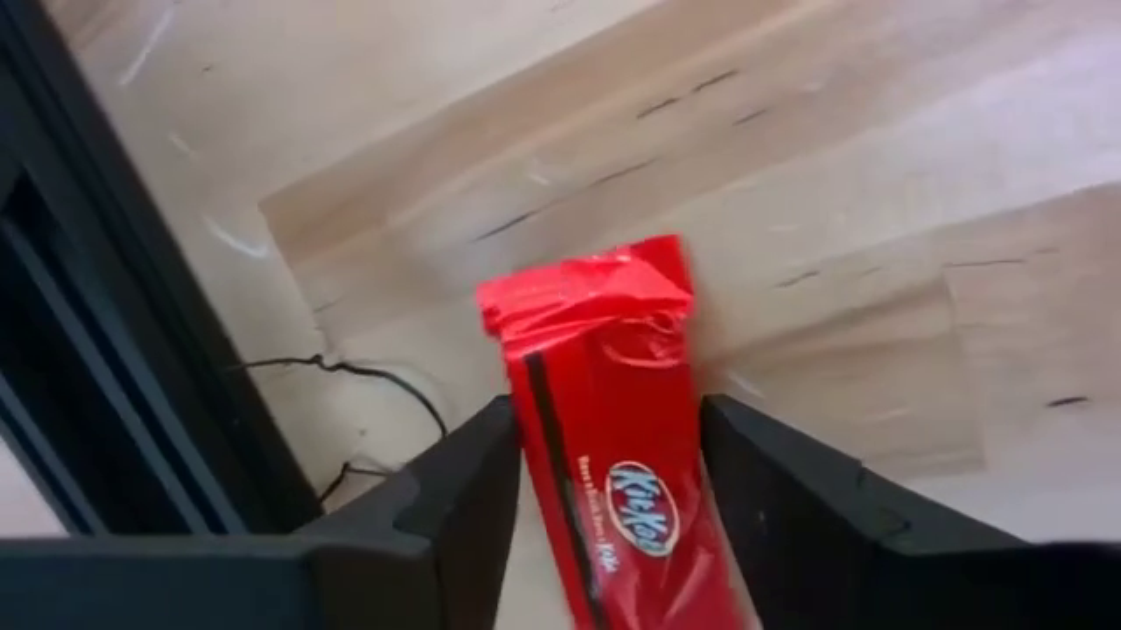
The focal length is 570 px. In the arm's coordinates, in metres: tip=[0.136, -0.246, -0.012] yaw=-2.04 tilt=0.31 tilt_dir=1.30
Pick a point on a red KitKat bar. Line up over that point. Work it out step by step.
Red KitKat bar: pixel (603, 420)
Spot straight below the gripper: (617, 418)
Gap right in the picture ~ 0.002 m
Gap up in the picture ~ 0.012 m
Picture right, in the arm's axes = (cos(yaw), sin(yaw)) = (cos(-2.04), sin(-2.04)) = (-0.452, -0.892)
Picture up, in the arm's axes = (-sin(yaw), cos(yaw)) = (0.892, -0.452)
Move = gap right * picture right + gap up * picture up = 0.002 * (-0.452, -0.892) + 0.012 * (0.892, -0.452) = (0.010, -0.007) m
Goal = tip + move = (0.136, -0.246) + (0.010, -0.007) = (0.146, -0.253) m
Distance to move = sqrt(0.010**2 + (-0.007)**2) = 0.012 m
Already lined up (within 0.02 m)? 0.012 < 0.02, so yes
